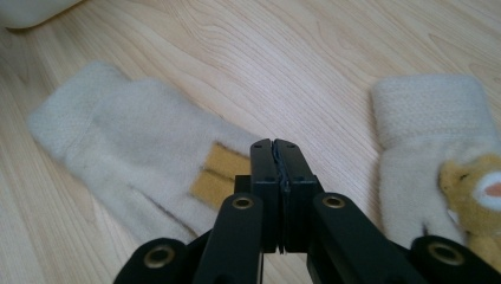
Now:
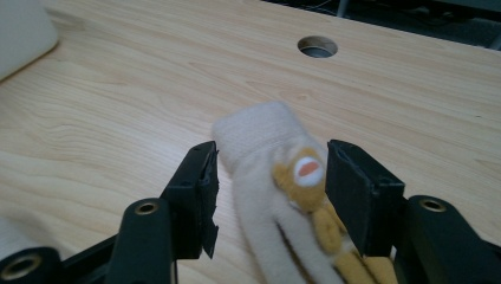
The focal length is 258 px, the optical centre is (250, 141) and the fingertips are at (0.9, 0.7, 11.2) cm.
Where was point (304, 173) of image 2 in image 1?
[493, 193]
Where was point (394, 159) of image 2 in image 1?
out of view
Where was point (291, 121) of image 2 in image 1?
[484, 112]
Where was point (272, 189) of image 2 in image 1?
[432, 188]
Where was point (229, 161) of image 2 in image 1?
[387, 133]
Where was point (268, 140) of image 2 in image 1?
[449, 128]
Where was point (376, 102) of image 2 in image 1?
out of view
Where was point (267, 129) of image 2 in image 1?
[452, 114]
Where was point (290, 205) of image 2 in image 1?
[447, 214]
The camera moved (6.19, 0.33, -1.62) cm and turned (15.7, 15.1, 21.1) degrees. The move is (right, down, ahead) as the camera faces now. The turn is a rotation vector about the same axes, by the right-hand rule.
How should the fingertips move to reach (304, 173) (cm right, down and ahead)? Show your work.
Match in image 1: (493, 193)
Lens distortion: small
Without the rotation = (493, 193) rotated by (-15.7, -15.1, -21.1) degrees = (410, 183)
Shift in x = 410 - 304 = 106 px
Pixels from centre = 410 - 250 = 160 px
Depth = (focal length · move right - pixels from centre · move ahead) / shift = (258 · 6.19 - 160 · (-1.62)) / 106 = (1597.02 - (-259.2)) / 106 = 1856.22 / 106 = 17.5 cm
Right of the camera = (x - centre x) · depth / focal length = (304 - 250) · 17.5 / 258 = 3.7 cm
Down from the camera = (y - centre y) · depth / focal length = (173 - 141) · 17.5 / 258 = 2.2 cm
Offset = (right, down, depth) - fingertips = (3.7, 2.2, 17.5) - (0.9, 0.7, 11.2) = (2.8, 1.5, 6.3) cm
Between the fingers? no
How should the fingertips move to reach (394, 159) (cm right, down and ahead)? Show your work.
Match in image 1: out of view, so can't triangulate
Depth ≈ 21.7 cm
Right of the camera = (x - centre x) · depth / focal length = (394 - 250) · 21.7 / 258 = 12.1 cm
Down from the camera = (y - centre y) · depth / focal length = (159 - 141) · 21.7 / 258 = 1.5 cm
Offset = (right, down, depth) - fingertips = (12.1, 1.5, 21.7) - (0.9, 0.7, 11.2) = (11.2, 0.8, 10.5) cm
Between the fingers? no
